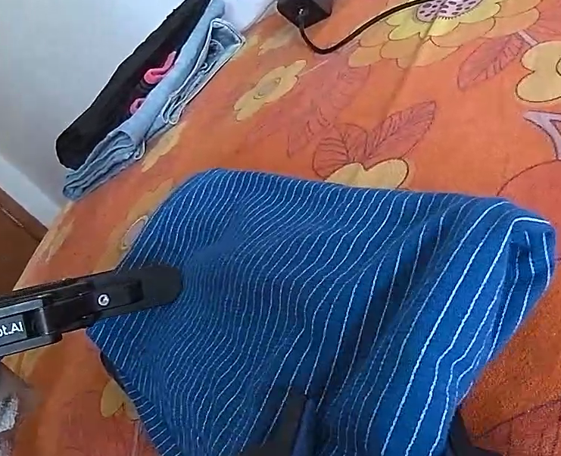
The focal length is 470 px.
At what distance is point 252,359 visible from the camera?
0.472 feet

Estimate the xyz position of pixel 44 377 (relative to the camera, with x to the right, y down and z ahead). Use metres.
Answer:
(-0.185, 0.104, 0.311)

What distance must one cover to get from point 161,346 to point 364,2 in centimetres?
35.2

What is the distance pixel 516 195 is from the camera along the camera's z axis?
151mm

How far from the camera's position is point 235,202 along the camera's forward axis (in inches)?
8.56

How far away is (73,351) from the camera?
0.298 meters

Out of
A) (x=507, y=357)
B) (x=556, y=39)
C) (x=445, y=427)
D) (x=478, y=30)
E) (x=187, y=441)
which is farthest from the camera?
(x=478, y=30)

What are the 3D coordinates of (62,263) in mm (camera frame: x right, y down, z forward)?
(-237, 30, 465)

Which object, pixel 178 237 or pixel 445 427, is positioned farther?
pixel 178 237

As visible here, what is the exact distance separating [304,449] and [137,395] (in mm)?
130

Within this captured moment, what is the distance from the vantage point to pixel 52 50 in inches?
34.72

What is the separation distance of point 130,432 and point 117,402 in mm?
26

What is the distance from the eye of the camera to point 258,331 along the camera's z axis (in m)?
0.148

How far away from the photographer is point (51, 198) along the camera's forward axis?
5.715 feet

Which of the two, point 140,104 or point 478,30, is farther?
point 140,104

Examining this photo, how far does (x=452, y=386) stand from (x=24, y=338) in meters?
0.150

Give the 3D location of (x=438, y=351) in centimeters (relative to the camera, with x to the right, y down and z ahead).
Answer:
(3.3, 2.6, 9.2)

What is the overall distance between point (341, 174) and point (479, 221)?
0.403ft

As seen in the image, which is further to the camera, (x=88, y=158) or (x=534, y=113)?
(x=88, y=158)

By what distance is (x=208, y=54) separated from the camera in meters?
0.548

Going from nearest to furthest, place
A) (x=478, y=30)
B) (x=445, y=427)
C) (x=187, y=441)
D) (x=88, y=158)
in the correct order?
(x=445, y=427) → (x=187, y=441) → (x=478, y=30) → (x=88, y=158)

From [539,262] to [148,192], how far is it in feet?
1.136

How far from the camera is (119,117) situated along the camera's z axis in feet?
1.664
